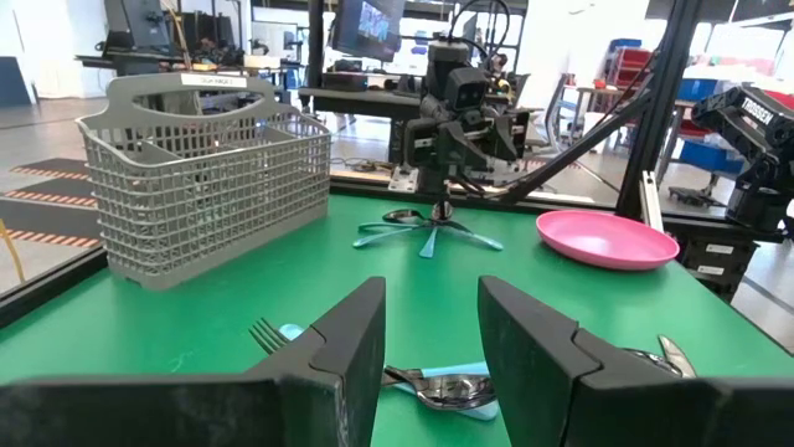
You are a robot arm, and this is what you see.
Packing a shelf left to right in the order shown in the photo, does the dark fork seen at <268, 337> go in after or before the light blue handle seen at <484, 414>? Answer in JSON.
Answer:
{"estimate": "before"}
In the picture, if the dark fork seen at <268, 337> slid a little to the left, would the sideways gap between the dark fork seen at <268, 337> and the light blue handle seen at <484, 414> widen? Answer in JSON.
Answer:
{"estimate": "yes"}
